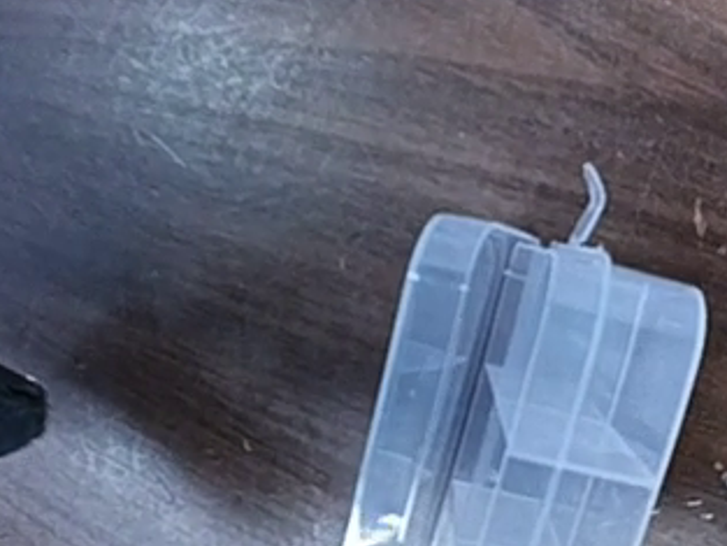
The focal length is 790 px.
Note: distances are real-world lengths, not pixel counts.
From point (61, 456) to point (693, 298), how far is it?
0.160m

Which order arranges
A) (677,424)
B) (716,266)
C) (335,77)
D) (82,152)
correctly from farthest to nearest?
(82,152), (335,77), (716,266), (677,424)

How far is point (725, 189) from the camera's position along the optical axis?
14.3cm

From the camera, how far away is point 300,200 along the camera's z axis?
0.170 metres

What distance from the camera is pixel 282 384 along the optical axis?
0.563 feet

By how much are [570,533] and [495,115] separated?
91 mm

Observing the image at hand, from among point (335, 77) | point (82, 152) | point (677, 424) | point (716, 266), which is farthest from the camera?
point (82, 152)

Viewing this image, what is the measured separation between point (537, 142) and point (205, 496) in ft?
0.357

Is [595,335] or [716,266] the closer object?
[595,335]

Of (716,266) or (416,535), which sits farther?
(716,266)

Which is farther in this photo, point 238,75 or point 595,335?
point 238,75

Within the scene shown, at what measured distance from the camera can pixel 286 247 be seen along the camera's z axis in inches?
6.72

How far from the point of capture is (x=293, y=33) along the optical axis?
170 mm

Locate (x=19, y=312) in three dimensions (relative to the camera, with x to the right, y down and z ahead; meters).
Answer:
(-0.090, 0.010, 0.194)

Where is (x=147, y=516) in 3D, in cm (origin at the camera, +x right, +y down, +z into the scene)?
(-5.3, 6.0, 18.3)

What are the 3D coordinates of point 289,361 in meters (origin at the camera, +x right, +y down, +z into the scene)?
(-0.016, 0.019, 0.171)

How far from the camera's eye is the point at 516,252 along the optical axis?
95 mm

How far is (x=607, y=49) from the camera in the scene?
0.150 meters

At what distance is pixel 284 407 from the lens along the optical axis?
0.562ft

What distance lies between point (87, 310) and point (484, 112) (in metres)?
0.106

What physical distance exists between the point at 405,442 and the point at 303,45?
0.340 feet

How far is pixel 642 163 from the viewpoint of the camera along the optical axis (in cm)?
14.8

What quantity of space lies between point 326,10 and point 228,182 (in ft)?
0.145
